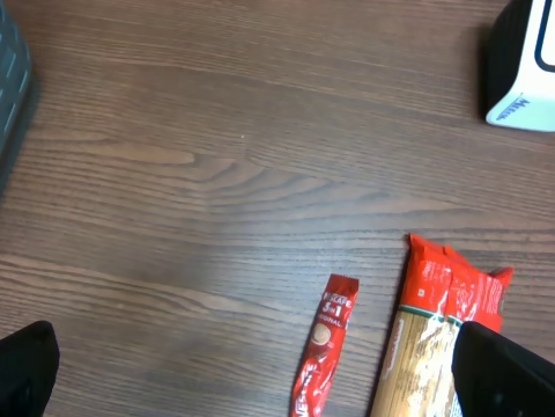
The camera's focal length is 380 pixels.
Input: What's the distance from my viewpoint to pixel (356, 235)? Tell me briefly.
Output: Pixel (356, 235) appears at a camera distance of 0.35 m.
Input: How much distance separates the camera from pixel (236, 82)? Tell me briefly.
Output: Pixel (236, 82) lies at roughly 0.37 m from the camera.
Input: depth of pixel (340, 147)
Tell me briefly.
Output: From the viewpoint of this photo, pixel (340, 147) is 0.37 m away.
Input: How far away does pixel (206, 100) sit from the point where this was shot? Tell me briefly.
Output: In this image, the depth of pixel (206, 100) is roughly 0.36 m.
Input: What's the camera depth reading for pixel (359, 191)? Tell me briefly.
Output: Seen from the camera, pixel (359, 191) lies at a depth of 0.36 m.
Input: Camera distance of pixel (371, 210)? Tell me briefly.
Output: Pixel (371, 210) is at a depth of 0.36 m.
